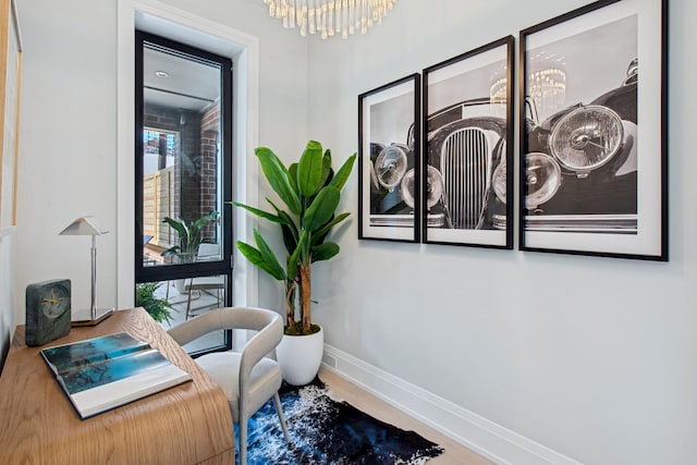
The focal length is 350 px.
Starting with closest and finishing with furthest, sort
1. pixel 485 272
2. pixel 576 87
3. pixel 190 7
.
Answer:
pixel 576 87
pixel 485 272
pixel 190 7

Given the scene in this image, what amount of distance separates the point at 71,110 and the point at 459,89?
2213mm

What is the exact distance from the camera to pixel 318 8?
1.39m

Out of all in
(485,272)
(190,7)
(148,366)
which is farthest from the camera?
(190,7)

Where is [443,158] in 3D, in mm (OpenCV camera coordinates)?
(542, -422, 1973)

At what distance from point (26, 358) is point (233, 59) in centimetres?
244

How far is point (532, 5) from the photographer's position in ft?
5.28

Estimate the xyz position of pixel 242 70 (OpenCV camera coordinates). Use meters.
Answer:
(-0.83, -1.26, 2.69)

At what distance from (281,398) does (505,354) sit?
4.85ft

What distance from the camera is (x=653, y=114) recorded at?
50.3 inches

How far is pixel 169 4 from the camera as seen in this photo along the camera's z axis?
7.52 feet

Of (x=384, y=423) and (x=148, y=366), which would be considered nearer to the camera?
(x=148, y=366)

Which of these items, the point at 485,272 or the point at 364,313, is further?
the point at 364,313

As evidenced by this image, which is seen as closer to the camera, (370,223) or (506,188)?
(506,188)

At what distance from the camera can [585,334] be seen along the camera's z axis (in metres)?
1.48

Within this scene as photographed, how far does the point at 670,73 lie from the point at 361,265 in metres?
1.86

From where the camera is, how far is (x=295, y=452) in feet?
5.93

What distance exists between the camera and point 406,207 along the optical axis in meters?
2.18

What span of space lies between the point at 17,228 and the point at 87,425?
166 cm

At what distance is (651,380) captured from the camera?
1.32 m

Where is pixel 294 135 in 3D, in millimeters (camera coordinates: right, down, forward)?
(-461, -829, 2965)

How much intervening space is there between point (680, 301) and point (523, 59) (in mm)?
1183

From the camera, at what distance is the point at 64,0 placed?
1979mm
